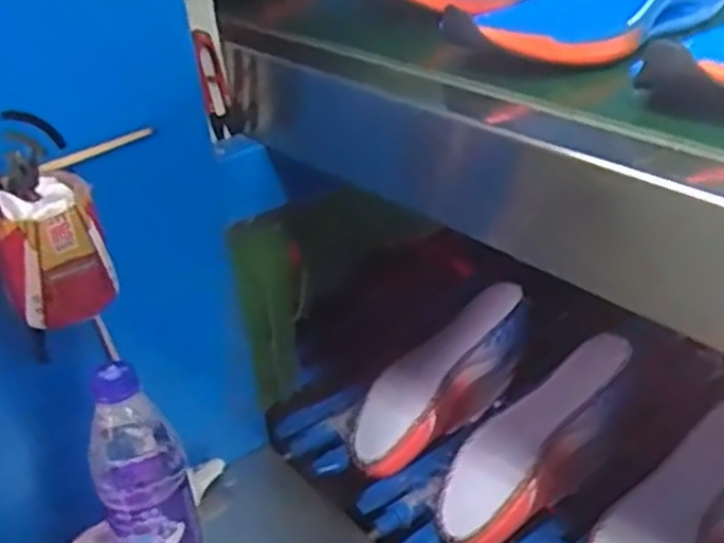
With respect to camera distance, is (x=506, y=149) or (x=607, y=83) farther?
(x=506, y=149)

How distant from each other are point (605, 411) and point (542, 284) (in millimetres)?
172

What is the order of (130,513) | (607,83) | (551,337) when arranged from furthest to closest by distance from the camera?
1. (551,337)
2. (130,513)
3. (607,83)

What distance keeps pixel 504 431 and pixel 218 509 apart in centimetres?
28.0

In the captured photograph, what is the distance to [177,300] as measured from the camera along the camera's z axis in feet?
2.284

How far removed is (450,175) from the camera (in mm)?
736

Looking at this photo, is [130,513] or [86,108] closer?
[130,513]

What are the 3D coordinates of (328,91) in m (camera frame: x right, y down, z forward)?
(-0.027, -0.149, 0.673)

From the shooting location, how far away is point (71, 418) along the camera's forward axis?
711 mm

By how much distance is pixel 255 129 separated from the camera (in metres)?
0.710

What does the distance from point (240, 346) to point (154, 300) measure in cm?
9.3

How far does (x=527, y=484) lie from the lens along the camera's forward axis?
0.699 m

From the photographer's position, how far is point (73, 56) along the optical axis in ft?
2.466

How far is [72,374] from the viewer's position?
69.1 cm

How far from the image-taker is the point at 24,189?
21.30 inches

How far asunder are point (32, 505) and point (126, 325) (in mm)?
191

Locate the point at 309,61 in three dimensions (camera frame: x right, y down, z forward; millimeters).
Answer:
(-42, -169, 658)

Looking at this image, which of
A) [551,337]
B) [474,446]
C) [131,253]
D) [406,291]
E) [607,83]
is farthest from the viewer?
[406,291]

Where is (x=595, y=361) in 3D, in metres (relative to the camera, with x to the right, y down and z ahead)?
(0.225, 0.087, 0.777)

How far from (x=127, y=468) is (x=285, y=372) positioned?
349 millimetres

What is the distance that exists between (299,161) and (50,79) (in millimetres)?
248

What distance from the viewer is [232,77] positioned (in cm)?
67.8

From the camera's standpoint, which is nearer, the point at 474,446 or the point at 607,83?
the point at 607,83
